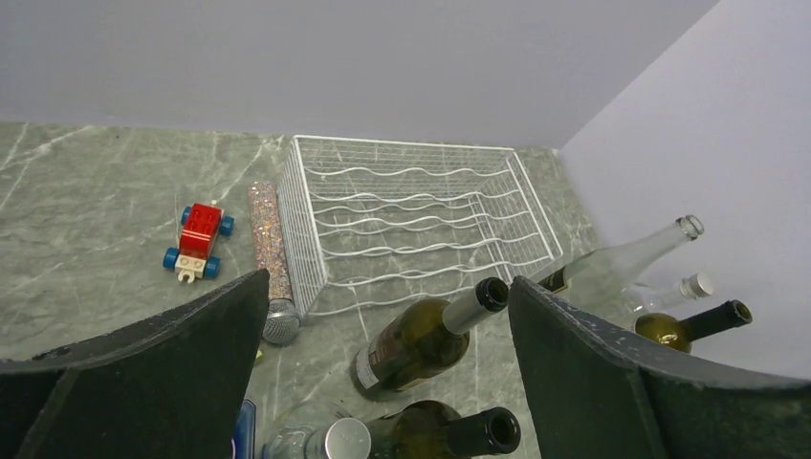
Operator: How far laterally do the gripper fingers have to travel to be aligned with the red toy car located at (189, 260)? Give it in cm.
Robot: left by 26.1 cm
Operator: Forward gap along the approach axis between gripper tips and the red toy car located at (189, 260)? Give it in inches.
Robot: about 8.3 in
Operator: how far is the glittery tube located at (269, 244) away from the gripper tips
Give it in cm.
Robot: about 43.7 cm
